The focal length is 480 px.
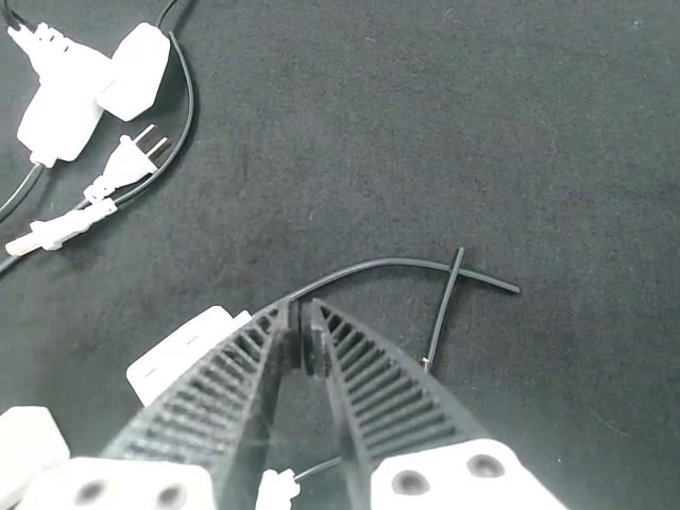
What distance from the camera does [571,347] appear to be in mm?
207

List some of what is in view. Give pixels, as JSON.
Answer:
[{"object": "thin black cord", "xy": [404, 264]}]

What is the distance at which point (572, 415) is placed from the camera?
0.649 ft

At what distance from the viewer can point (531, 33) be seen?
0.865 ft

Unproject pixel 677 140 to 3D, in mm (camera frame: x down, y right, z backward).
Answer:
(-52, 166, -233)

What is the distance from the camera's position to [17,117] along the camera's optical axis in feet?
0.934

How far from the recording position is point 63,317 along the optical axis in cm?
23.8

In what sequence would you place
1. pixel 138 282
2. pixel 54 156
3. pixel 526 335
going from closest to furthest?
pixel 526 335
pixel 138 282
pixel 54 156

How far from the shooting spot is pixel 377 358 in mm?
108

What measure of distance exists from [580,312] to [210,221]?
7.04 inches

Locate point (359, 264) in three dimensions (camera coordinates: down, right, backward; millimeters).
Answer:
(7, 12, -228)

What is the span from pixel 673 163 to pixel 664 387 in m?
0.106

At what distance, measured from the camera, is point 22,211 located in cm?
26.2

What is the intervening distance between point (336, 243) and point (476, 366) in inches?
3.32

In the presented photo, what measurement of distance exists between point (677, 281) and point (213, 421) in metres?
0.211

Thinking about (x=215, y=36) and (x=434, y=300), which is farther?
(x=215, y=36)

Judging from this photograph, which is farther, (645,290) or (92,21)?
(92,21)

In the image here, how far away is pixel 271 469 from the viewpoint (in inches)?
8.01
